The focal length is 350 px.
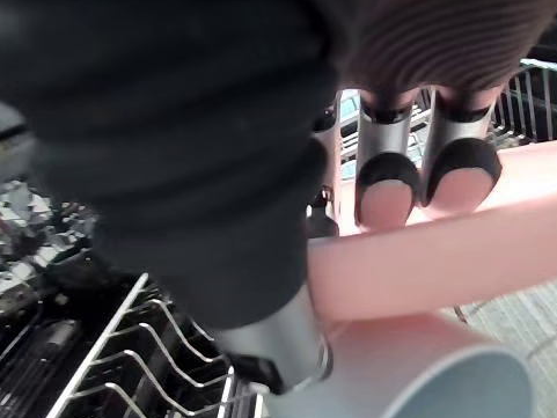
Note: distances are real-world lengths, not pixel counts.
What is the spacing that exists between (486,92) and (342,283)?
60 millimetres

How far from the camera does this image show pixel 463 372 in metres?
0.12

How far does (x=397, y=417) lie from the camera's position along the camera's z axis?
4.67 inches

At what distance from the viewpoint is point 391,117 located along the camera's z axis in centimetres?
10.1

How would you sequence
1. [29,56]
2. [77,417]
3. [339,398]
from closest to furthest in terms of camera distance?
[29,56] → [339,398] → [77,417]

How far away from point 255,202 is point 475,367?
0.11 metres

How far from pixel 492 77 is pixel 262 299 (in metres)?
0.07

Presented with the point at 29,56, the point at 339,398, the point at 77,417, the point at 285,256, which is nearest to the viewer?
the point at 29,56

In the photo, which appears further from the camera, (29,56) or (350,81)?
(350,81)

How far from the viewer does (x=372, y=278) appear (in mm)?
90

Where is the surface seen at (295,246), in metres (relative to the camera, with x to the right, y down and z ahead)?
(0.004, 0.008, 0.072)

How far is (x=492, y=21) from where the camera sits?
0.06m

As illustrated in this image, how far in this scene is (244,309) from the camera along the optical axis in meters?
0.07

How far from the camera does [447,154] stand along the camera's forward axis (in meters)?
0.10

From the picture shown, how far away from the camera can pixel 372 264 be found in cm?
8.8

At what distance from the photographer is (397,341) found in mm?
102

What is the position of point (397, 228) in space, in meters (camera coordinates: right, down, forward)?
(0.031, 0.005, 0.088)

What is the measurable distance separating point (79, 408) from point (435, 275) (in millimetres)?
218

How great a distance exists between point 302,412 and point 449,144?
9.3cm

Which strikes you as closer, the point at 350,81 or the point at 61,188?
the point at 61,188

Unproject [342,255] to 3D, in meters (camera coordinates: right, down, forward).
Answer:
(0.016, 0.012, 0.087)

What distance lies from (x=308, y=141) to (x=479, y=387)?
0.382 ft

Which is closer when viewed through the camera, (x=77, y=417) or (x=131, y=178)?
(x=131, y=178)
